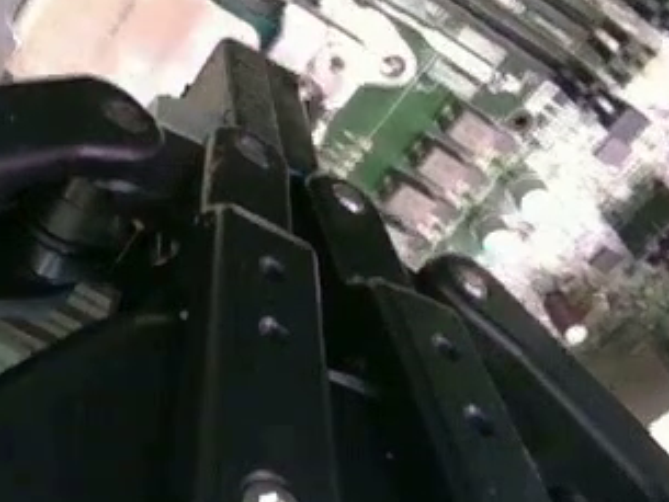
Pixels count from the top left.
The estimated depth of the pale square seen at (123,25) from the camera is 0.165 m.
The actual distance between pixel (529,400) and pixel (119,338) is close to 0.054 m.
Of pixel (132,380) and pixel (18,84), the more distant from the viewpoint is pixel (18,84).
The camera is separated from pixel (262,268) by 0.094 m.
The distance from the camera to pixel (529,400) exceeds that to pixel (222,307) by 0.029 m.
